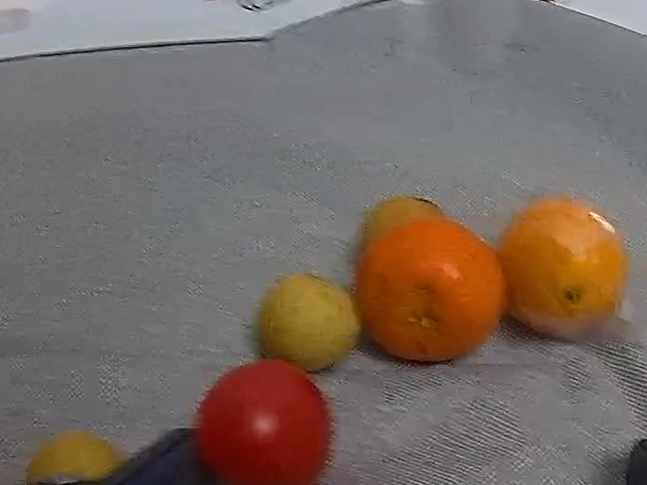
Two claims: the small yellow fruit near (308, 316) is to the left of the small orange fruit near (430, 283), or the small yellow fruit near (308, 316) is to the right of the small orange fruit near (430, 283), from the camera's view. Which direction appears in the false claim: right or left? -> right
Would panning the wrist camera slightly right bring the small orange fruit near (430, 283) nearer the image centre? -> yes
